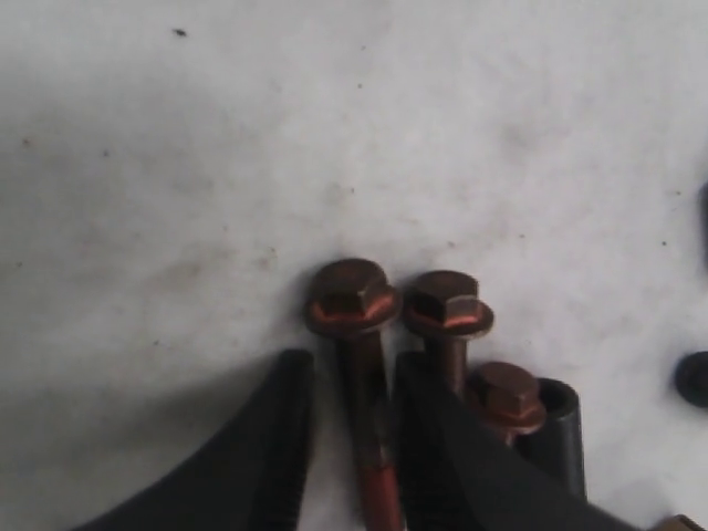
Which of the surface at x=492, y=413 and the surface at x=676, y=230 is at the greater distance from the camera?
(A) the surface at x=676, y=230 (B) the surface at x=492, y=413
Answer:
(A) the surface at x=676, y=230
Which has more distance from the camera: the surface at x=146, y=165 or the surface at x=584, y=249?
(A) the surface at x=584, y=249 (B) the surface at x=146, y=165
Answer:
(A) the surface at x=584, y=249
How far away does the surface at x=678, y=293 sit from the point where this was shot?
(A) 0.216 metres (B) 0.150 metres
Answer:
(B) 0.150 metres
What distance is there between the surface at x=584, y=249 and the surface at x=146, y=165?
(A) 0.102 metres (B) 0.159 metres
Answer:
(A) 0.102 metres
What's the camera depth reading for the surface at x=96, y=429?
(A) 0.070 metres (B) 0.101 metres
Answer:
(B) 0.101 metres
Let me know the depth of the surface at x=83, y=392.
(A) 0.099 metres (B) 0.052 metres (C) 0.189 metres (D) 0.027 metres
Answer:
(A) 0.099 metres
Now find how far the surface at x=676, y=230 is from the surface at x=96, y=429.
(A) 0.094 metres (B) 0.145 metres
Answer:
(B) 0.145 metres
